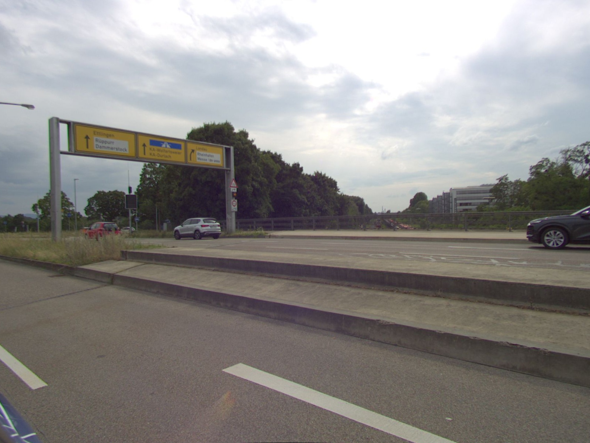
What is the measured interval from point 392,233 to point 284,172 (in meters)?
36.8

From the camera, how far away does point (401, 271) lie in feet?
20.8

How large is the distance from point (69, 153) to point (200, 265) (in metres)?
16.0

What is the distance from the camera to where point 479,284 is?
5.19m

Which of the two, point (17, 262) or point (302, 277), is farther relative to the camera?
point (17, 262)

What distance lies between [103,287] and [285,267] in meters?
5.55

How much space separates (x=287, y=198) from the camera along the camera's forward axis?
55.1m

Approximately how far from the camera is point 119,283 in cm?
938

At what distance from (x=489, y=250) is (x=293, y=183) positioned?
144ft

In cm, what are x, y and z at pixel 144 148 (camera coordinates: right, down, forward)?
(-976, -458, 2374)

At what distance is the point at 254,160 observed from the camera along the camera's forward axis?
41.1 meters

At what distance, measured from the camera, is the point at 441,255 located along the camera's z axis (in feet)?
37.8

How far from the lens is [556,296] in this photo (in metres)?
4.62

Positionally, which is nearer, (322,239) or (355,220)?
(322,239)

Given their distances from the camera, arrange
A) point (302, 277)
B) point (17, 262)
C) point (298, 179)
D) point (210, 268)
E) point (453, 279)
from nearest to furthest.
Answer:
point (453, 279), point (302, 277), point (210, 268), point (17, 262), point (298, 179)

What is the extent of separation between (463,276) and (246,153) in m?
34.9

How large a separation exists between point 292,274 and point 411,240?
1290cm

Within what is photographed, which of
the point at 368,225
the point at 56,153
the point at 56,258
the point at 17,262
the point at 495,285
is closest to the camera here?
the point at 495,285

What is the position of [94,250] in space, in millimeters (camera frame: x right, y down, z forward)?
(-7706, 1084, 14011)

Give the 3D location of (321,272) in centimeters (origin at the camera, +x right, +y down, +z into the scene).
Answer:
(50, 93, 697)

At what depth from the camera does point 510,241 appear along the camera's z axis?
15999 millimetres

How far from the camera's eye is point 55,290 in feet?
31.7

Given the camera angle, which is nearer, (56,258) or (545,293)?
(545,293)
